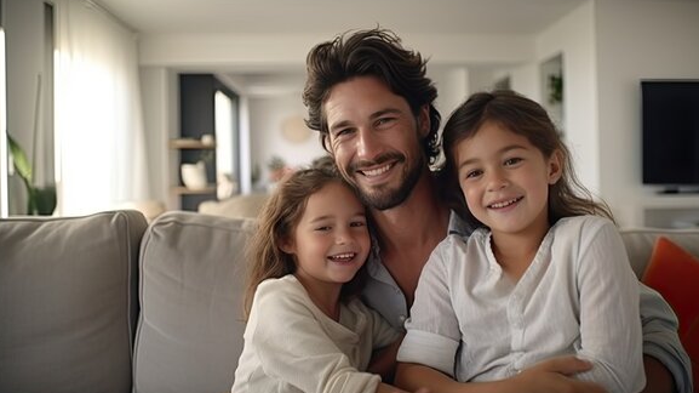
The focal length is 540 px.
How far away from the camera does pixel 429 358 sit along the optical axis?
93cm

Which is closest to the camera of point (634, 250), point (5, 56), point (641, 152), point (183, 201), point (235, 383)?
point (235, 383)

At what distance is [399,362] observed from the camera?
98cm

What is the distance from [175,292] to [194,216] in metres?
0.20

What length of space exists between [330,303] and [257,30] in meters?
4.75

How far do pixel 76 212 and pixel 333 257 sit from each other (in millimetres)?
3906

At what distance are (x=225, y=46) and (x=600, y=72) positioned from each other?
140 inches

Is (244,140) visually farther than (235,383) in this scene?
Yes

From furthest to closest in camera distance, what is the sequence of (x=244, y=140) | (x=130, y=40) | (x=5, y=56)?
(x=244, y=140) → (x=130, y=40) → (x=5, y=56)

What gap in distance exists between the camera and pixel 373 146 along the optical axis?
1.10 metres

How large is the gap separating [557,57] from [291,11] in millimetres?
2816

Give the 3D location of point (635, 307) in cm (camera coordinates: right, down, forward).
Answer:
(43, 17, 81)

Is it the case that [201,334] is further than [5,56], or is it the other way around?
[5,56]

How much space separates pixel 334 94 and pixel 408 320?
49 centimetres

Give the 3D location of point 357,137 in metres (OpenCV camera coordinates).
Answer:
(0.02, -0.12, 1.11)

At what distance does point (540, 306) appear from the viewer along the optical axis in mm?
881

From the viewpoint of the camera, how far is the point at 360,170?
1092 millimetres

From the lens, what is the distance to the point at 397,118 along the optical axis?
3.74 feet

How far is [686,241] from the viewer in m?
1.25

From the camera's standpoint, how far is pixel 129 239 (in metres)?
1.26

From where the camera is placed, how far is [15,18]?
348 cm

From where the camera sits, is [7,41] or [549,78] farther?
[549,78]

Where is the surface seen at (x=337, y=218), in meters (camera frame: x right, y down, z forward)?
(-0.02, 0.04, 1.05)
